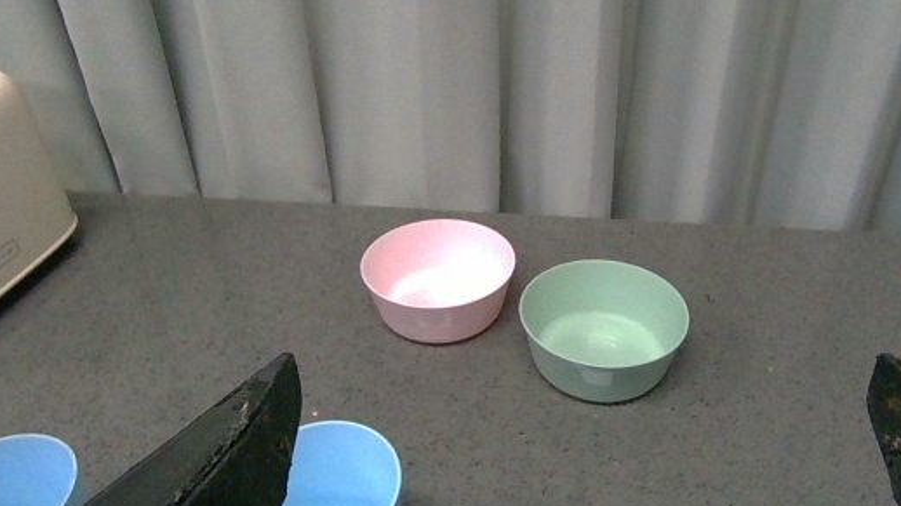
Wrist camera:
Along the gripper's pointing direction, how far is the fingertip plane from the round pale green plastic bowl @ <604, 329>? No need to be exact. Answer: Roughly 34 cm.
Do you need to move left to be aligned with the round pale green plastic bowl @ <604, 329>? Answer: No.
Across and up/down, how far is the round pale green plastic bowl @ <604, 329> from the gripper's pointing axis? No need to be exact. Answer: 6 cm right, 27 cm down.
